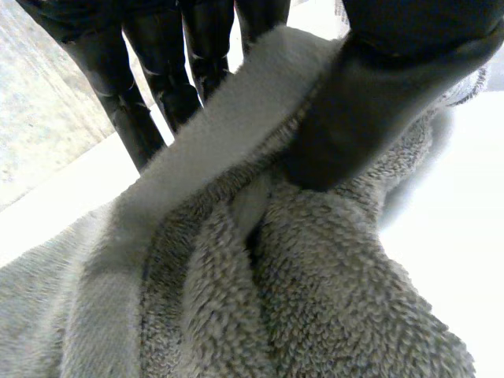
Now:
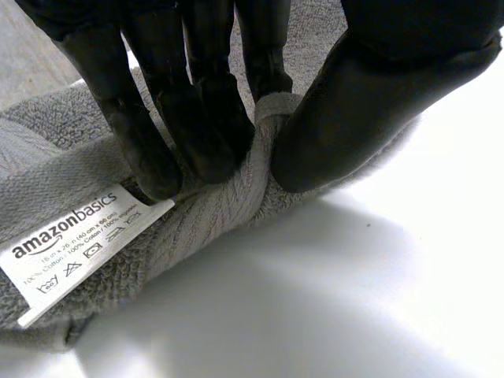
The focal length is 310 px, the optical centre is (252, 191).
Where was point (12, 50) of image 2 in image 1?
[52, 111]
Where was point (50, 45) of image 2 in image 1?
[87, 102]
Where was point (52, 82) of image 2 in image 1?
[89, 138]
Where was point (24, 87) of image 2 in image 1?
[62, 146]
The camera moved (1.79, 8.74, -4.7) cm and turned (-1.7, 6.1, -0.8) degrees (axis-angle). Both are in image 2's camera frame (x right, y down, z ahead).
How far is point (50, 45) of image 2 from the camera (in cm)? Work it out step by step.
Same point in image 1: (87, 102)
Lens distortion: small
Corrected for the turn = (87, 102) rotated by (1.7, -6.1, 0.8) degrees = (42, 83)
Shift in y = 83 - 45 = 38 px
Pixels from centre = 83 - 191 = -108 px
Depth = (focal length * move down - pixels from centre * move ahead) / shift = (310 * 8.74 - (-108) * (-4.7)) / 38 = (2709.4 - 507.6) / 38 = 2201.8 / 38 = 57.9 cm
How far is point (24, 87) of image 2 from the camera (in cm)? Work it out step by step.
Same point in image 1: (62, 146)
Lens distortion: small
Corrected for the turn = (62, 146) rotated by (1.7, -6.1, 0.8) degrees = (13, 130)
Shift in y = 130 - 87 = 43 px
Pixels from centre = 130 - 191 = -61 px
Depth = (focal length * move down - pixels from centre * move ahead) / shift = (310 * 8.74 - (-61) * (-4.7)) / 43 = (2709.4 - 286.7) / 43 = 2422.7 / 43 = 56.3 cm
